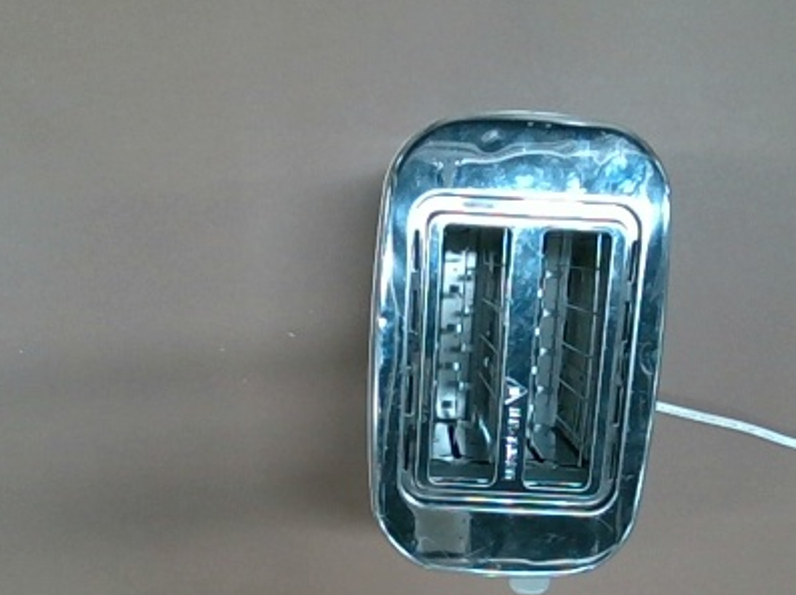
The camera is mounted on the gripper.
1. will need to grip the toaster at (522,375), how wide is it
Approx. 15.4 centimetres.
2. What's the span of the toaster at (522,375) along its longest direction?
Approx. 24.5 centimetres.
